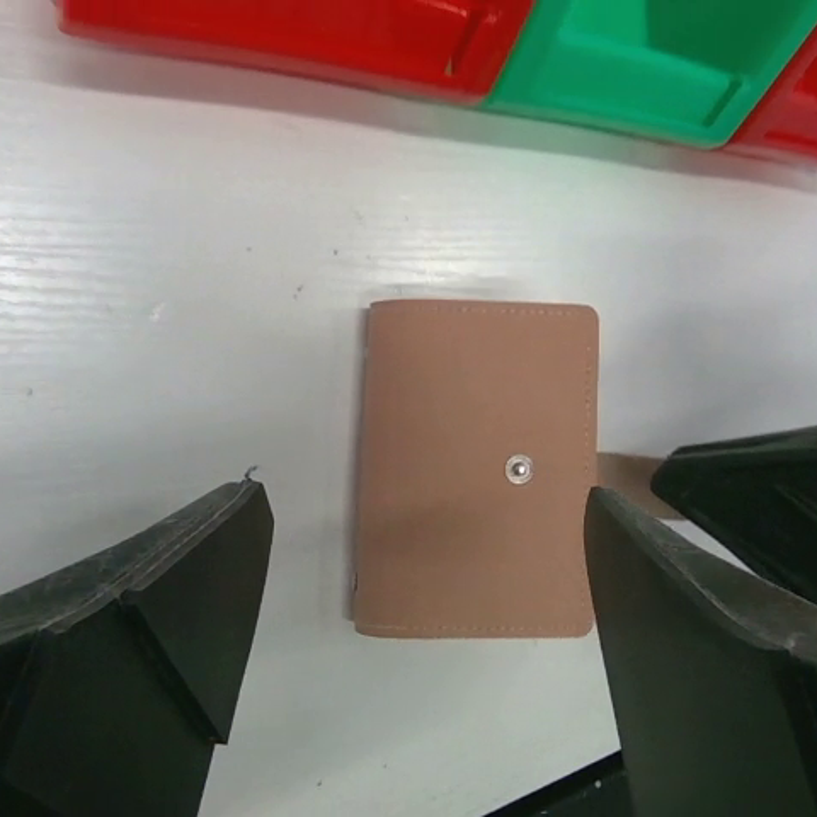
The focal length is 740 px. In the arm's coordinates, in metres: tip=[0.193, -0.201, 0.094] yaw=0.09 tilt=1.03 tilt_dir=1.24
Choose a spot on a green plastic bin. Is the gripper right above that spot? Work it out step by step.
Green plastic bin: at (661, 68)
Where the gripper would land: (269, 473)
Offset right in the image ≈ 0.122 m
Offset up in the image ≈ 0.138 m
Image right, in the arm's axes = (cos(yaw), sin(yaw)) = (cos(0.09), sin(0.09)) = (0.996, 0.090)
Image up, in the arm's axes = (-sin(yaw), cos(yaw)) = (-0.090, 0.996)
Move = offset right × image right + offset up × image up = 0.122 × (0.996, 0.090) + 0.138 × (-0.090, 0.996) = (0.109, 0.148) m
Goal = tip + move = (0.193, -0.201) + (0.109, 0.148) = (0.302, -0.053) m
Length of the move = √(0.109² + 0.148²) = 0.184 m
Lined up (within 0.02 m)? 0.184 ≥ 0.02, so no
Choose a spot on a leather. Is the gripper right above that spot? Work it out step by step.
Leather: at (480, 383)
Where the gripper would land: (269, 473)
Offset right in the image ≈ 0.063 m
Offset up in the image ≈ 0.027 m
Image right, in the arm's axes = (cos(yaw), sin(yaw)) = (cos(0.09), sin(0.09)) = (0.996, 0.090)
Image up, in the arm's axes = (-sin(yaw), cos(yaw)) = (-0.090, 0.996)
Move = offset right × image right + offset up × image up = 0.063 × (0.996, 0.090) + 0.027 × (-0.090, 0.996) = (0.060, 0.033) m
Goal = tip + move = (0.193, -0.201) + (0.060, 0.033) = (0.253, -0.168) m
Length of the move = √(0.060² + 0.033²) = 0.068 m
Lined up (within 0.02 m)? 0.068 ≥ 0.02, so no
